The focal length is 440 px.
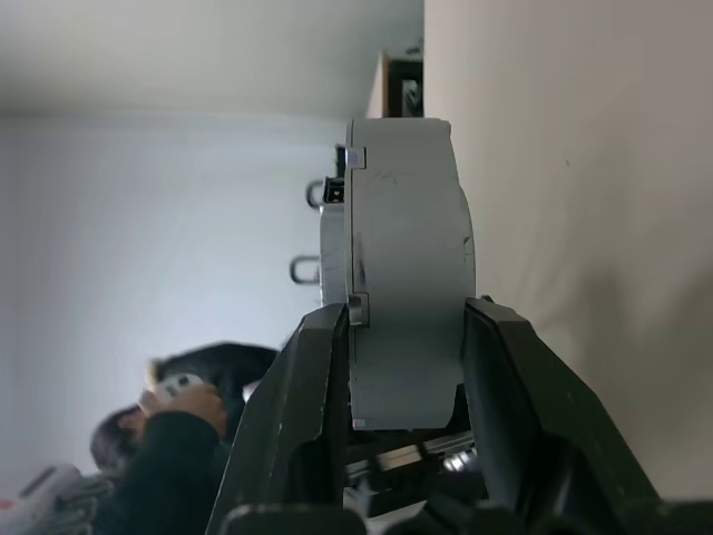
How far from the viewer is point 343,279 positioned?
102 millimetres

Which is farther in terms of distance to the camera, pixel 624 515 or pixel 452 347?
pixel 452 347

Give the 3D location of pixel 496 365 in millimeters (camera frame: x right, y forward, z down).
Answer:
(25, 75, 17)

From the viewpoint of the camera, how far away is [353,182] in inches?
3.98

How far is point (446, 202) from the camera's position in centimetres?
9.8

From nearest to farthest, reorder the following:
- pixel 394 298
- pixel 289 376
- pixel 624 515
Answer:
pixel 624 515, pixel 289 376, pixel 394 298

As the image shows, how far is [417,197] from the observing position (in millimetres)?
99

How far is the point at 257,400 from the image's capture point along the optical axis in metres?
0.066

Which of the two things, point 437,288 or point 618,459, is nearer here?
point 618,459

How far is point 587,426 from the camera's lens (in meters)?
0.062

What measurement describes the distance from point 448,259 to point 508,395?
3.3 cm

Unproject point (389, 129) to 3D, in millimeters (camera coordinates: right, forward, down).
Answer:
(10, 114, -35)

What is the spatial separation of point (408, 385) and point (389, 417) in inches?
0.50

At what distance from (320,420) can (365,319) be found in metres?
0.034

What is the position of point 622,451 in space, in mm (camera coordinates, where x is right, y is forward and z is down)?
(37, 59, 25)

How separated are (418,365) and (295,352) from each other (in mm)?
36

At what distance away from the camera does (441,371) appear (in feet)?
0.327

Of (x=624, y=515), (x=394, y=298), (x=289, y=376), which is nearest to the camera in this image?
(x=624, y=515)

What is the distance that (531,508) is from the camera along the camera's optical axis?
0.065 metres

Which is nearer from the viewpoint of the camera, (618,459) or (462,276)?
(618,459)

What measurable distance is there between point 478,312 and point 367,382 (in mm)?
32

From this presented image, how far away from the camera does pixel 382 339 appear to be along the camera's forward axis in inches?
3.77
